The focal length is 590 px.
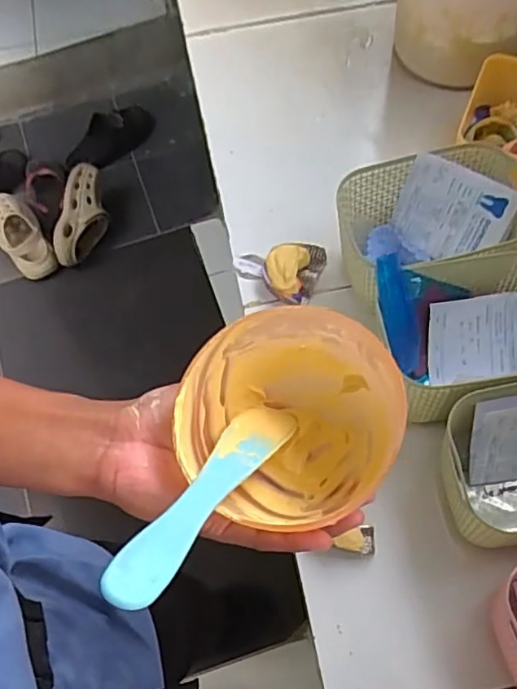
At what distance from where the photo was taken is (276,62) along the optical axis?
31.41 inches

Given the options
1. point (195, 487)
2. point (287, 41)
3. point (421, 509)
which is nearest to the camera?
point (195, 487)

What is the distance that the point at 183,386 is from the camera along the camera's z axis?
0.32 m

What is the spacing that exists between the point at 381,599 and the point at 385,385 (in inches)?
8.76

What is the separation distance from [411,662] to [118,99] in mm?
2020

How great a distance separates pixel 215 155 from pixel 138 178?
1.27 m

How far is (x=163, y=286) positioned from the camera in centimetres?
185.5

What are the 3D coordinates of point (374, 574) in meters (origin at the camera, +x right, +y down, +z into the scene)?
(0.097, 0.194, 0.457)

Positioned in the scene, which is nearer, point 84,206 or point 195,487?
point 195,487

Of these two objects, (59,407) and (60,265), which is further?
(60,265)

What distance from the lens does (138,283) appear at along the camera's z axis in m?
1.85

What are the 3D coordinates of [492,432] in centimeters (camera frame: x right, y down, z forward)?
(18.8, 7.1, 45.3)

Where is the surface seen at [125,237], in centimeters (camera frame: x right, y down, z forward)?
(-37.7, -27.9, 188.1)

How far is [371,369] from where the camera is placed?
1.087 feet

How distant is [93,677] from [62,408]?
7.21 inches

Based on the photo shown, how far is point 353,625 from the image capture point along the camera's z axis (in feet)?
1.42

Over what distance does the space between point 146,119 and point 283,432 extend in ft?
6.14

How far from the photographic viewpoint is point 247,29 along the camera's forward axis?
0.84m

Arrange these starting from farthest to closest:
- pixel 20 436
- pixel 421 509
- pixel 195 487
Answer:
pixel 421 509, pixel 20 436, pixel 195 487

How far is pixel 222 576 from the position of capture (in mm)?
1197

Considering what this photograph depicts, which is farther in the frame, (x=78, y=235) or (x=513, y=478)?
(x=78, y=235)

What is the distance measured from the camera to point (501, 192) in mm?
568
